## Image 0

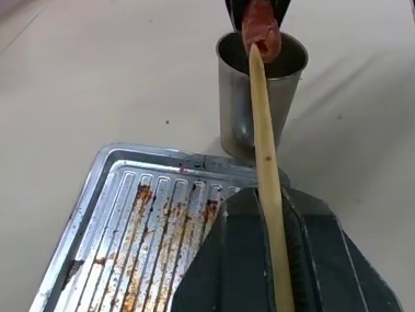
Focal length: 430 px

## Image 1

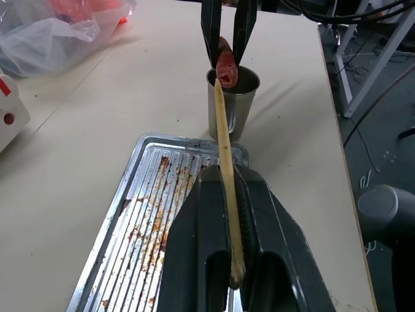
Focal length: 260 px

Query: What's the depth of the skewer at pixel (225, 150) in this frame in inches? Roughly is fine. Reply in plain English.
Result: Looks like 4 inches.
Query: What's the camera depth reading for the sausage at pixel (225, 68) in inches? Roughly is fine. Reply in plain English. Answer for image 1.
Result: About 8 inches.
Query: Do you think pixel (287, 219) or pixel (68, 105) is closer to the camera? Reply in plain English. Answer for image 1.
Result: Pixel (287, 219) is closer to the camera.
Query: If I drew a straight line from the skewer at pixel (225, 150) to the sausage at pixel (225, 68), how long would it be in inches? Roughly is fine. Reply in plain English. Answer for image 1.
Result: It comes to 4 inches.
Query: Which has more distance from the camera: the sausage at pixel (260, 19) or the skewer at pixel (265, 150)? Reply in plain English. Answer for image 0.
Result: It's the sausage.
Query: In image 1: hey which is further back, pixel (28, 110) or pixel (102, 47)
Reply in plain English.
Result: I think pixel (102, 47).
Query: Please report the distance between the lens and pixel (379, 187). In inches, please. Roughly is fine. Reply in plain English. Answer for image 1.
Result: It's 17 inches away.
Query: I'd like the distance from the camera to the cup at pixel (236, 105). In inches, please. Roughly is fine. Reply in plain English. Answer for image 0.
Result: Approximately 12 inches.
